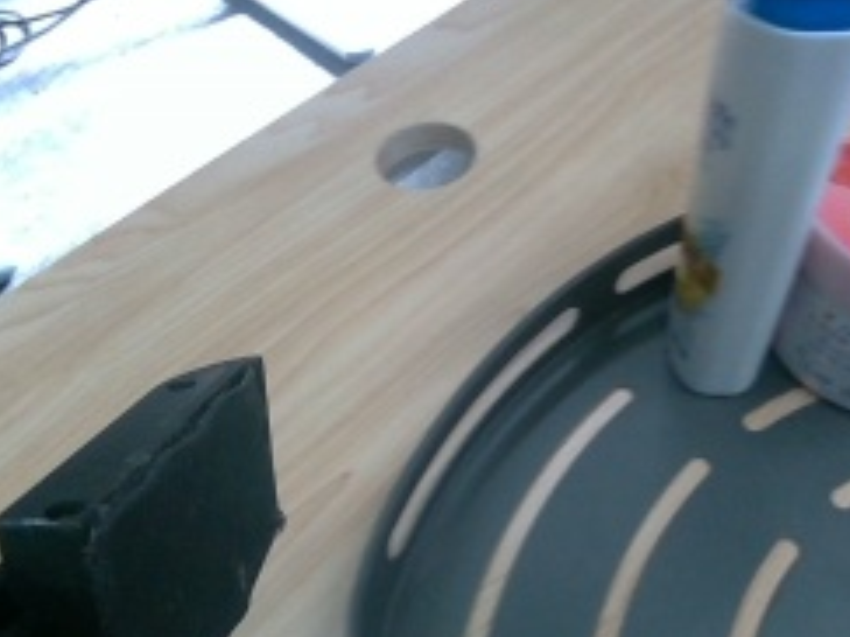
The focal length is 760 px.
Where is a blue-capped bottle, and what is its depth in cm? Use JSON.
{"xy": [799, 29], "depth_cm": 16.5}
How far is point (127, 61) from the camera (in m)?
1.49
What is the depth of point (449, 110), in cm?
39.4
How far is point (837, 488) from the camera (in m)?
0.26
